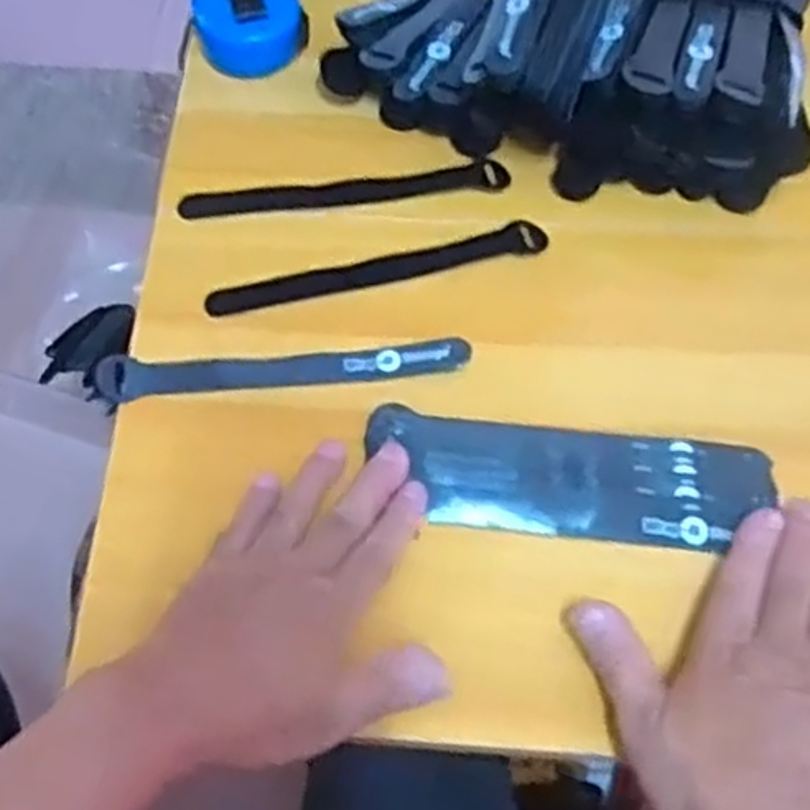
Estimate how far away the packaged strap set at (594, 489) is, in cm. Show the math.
Endpoints: (365, 455), (774, 505)
Actual span ≈ 20.7 cm
Apparent span = √((774 − 365)² + (505 − 455)²) = 412 px
Focal length ≈ 1040 px
Distance = focal length × actual span / apparent span = 1040 × 20.7 / 412 = 52.3 cm
